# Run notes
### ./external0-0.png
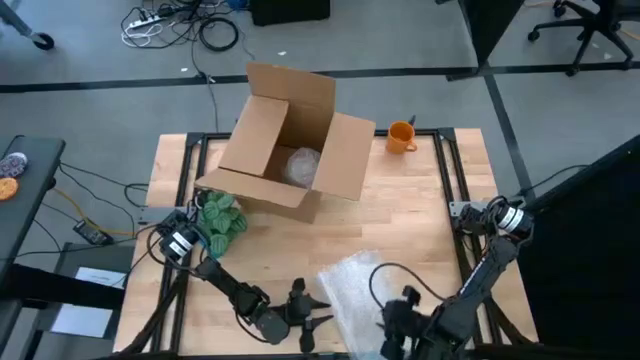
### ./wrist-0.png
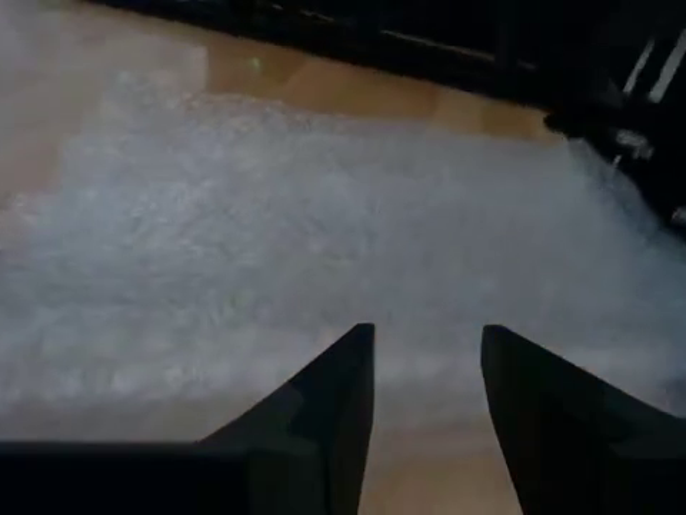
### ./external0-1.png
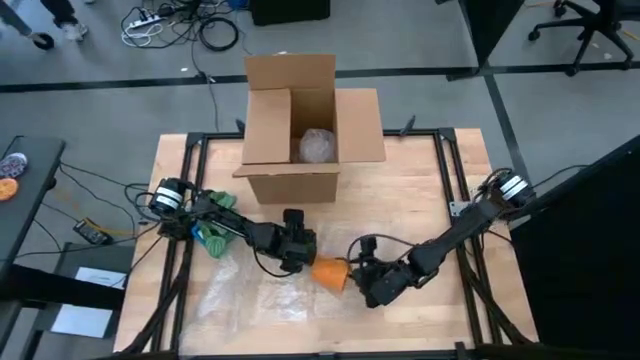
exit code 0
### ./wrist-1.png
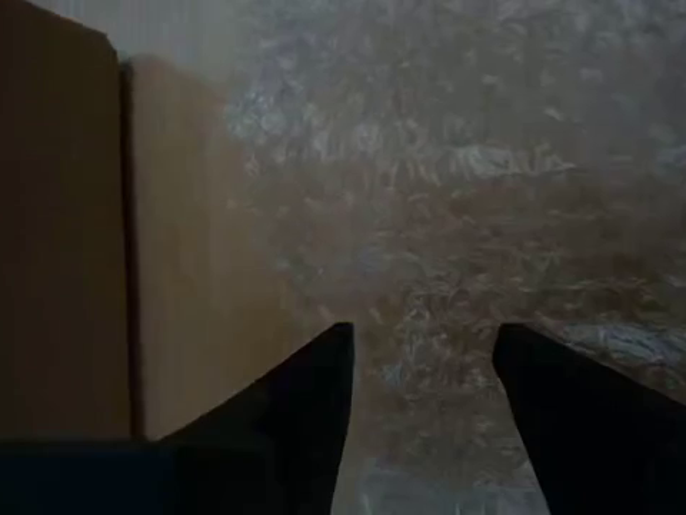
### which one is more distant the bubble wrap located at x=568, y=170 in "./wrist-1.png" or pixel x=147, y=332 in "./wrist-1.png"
pixel x=147, y=332 in "./wrist-1.png"

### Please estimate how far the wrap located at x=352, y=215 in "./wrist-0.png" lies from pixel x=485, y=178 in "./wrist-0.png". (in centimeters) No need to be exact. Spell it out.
eleven centimetres

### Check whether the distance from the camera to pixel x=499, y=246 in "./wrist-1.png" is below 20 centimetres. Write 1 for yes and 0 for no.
1

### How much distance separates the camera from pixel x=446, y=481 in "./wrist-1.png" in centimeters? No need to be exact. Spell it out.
eleven centimetres

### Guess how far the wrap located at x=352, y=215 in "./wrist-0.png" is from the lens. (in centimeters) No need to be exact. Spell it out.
twenty-seven centimetres

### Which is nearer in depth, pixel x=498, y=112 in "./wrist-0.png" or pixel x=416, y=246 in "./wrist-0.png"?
pixel x=416, y=246 in "./wrist-0.png"

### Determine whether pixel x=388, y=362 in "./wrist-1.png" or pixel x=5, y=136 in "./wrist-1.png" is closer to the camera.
pixel x=388, y=362 in "./wrist-1.png"

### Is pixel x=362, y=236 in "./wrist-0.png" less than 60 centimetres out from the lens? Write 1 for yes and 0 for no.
1

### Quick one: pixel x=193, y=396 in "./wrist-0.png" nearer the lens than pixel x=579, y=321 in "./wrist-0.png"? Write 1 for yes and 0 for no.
1

